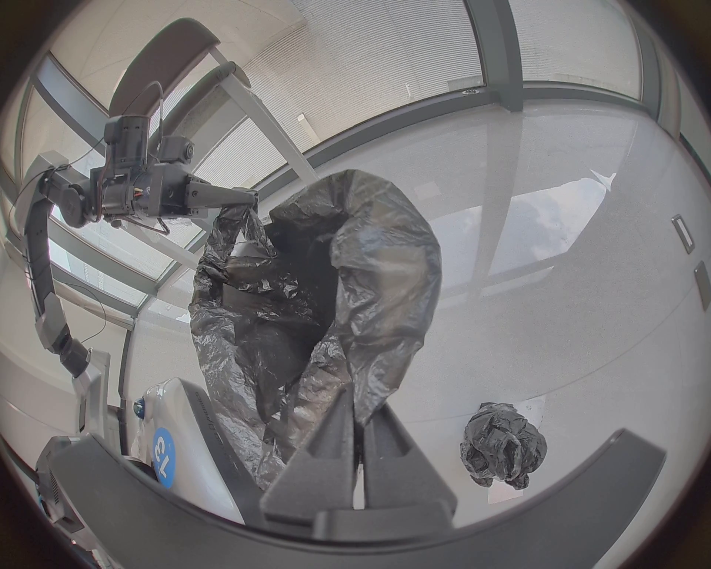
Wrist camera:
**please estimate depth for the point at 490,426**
Roughly 125 mm.

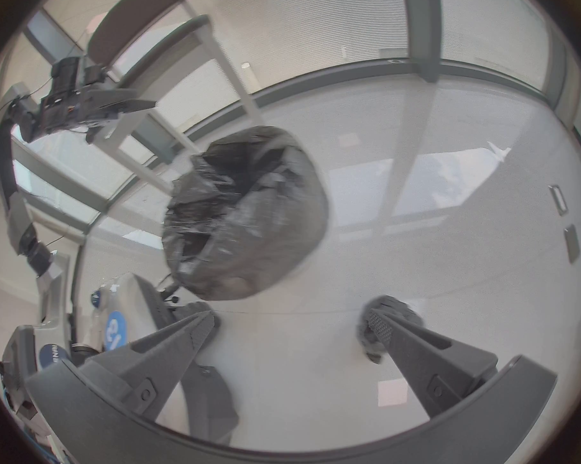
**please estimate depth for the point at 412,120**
Roughly 397 mm.

